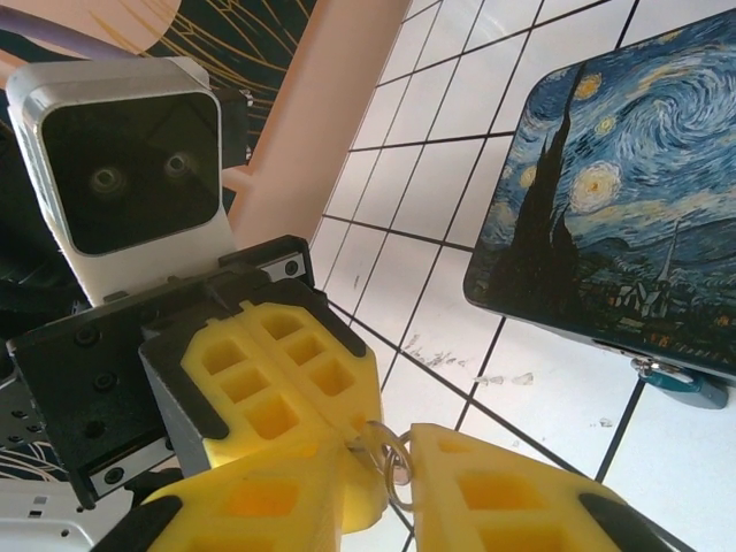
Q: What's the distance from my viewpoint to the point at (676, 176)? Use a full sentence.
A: The z-distance from the camera to the point at (676, 176) is 0.160 m.
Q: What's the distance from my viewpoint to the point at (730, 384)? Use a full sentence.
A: The z-distance from the camera to the point at (730, 384) is 0.187 m.
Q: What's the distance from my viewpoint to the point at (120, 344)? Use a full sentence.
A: The z-distance from the camera to the point at (120, 344) is 0.130 m.
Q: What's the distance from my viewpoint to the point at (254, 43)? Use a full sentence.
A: The z-distance from the camera to the point at (254, 43) is 0.654 m.
